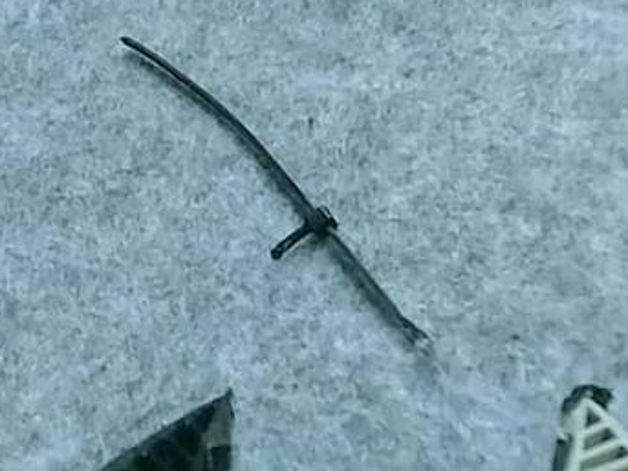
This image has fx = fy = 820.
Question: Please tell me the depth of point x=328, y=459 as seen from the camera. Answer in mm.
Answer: 147 millimetres

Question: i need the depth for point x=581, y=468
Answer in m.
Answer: 0.108 metres

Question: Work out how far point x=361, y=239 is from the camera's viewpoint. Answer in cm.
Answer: 16.2 centimetres

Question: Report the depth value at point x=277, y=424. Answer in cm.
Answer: 15.3 centimetres

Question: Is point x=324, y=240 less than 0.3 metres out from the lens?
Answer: Yes

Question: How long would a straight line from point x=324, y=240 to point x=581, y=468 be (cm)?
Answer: 7.1 centimetres

